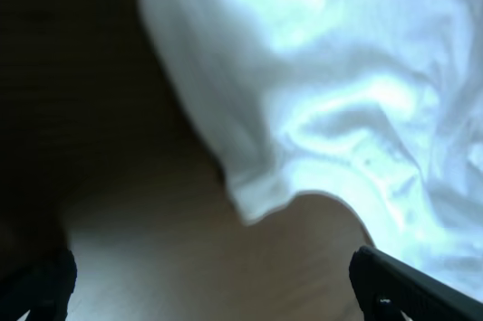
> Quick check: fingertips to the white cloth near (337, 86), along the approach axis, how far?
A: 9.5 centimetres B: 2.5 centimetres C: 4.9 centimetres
A
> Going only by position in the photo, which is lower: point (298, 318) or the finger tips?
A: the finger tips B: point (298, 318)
B
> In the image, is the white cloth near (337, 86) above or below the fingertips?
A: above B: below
A
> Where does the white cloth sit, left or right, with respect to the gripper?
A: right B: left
A
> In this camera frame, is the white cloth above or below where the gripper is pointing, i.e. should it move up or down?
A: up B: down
A
